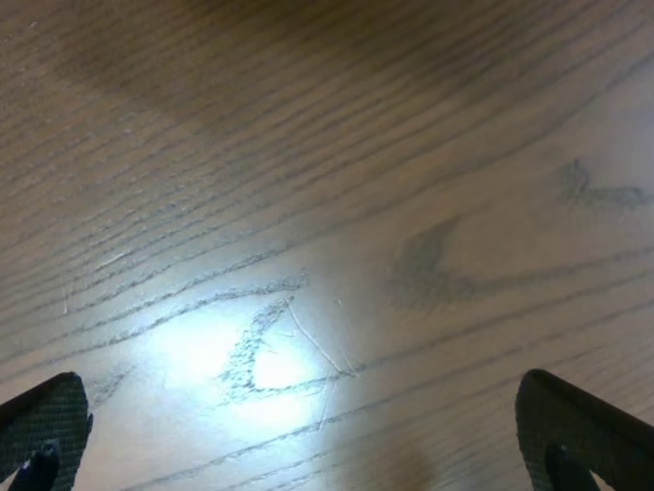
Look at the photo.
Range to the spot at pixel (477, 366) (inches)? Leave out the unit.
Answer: 8.5
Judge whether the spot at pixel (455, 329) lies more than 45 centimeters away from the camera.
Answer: No
